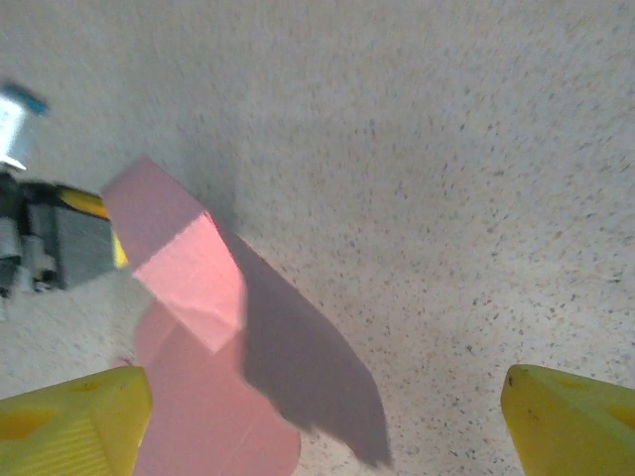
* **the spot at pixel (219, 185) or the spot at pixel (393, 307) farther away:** the spot at pixel (219, 185)
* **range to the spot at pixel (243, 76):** 38 cm
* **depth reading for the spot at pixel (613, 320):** 24 cm
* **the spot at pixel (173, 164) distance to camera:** 38 cm
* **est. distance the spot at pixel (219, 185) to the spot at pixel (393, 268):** 17 cm
